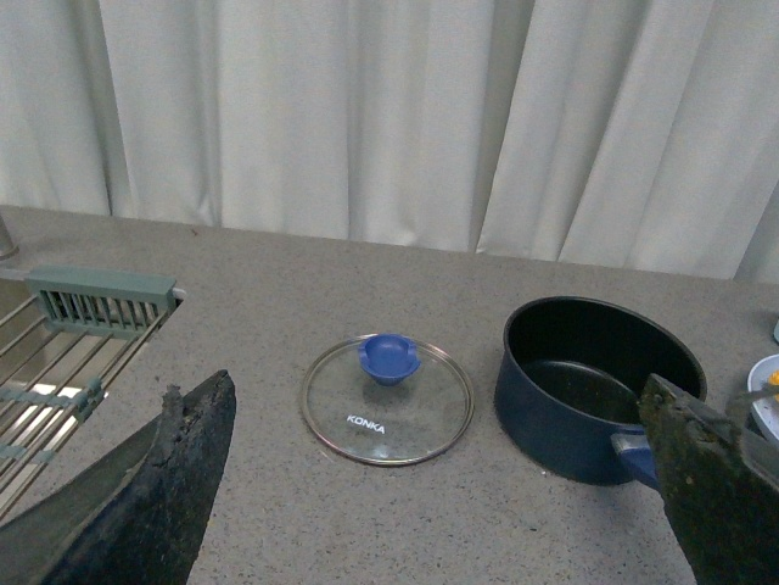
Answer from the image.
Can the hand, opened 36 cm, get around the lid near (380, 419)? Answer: yes
